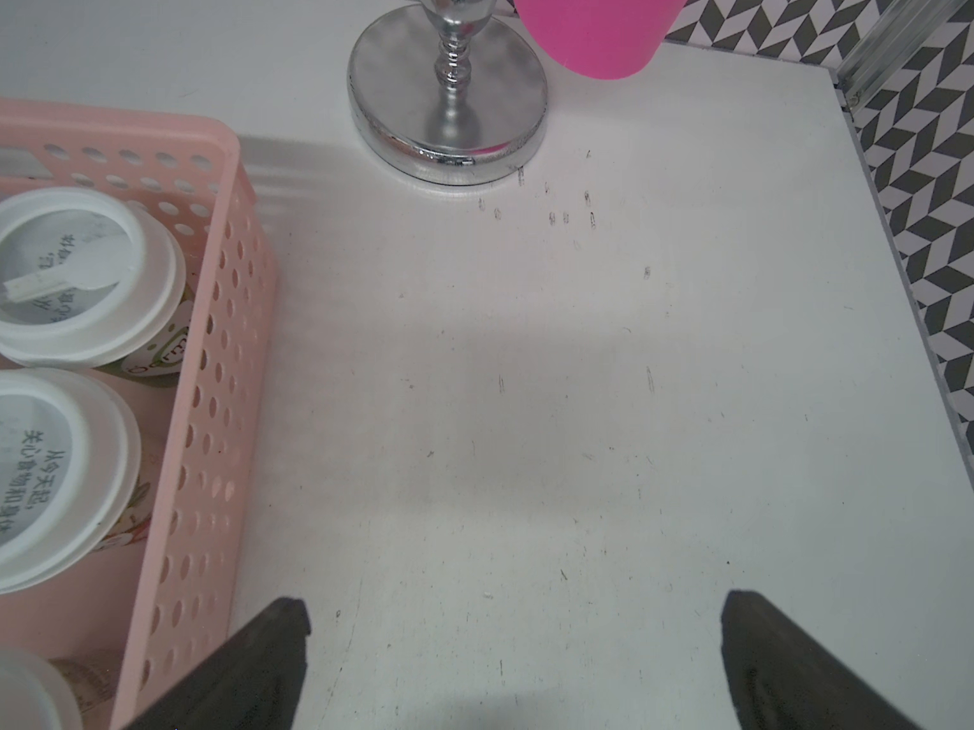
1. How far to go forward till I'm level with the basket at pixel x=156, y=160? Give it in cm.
The basket at pixel x=156, y=160 is 15.0 cm ahead.
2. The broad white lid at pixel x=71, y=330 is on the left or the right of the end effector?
That's left.
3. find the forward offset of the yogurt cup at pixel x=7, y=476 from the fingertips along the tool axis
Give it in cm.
Looks like 5.6 cm.
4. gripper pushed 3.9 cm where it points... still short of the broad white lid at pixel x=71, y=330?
yes
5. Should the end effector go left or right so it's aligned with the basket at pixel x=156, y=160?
Left, judging by the image.
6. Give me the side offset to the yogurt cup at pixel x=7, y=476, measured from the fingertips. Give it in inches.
6.9 in to the left, roughly.
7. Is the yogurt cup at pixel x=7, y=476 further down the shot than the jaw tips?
No.
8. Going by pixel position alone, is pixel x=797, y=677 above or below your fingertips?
In the image, pixel x=797, y=677 is below the fingertips.
